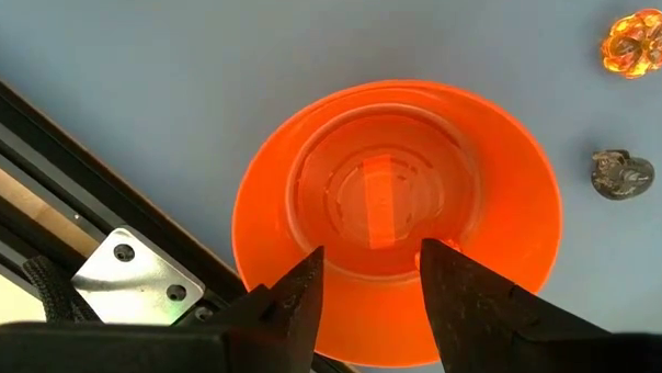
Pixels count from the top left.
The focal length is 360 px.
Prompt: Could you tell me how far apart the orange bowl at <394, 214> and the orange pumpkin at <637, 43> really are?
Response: 114 millimeters

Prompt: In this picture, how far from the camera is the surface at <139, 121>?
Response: 159 millimeters

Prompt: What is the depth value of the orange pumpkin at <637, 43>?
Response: 133 millimeters

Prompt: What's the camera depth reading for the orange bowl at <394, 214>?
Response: 169 millimeters

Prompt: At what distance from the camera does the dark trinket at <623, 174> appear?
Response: 147 millimeters

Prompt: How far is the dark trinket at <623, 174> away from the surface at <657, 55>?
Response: 46 millimeters

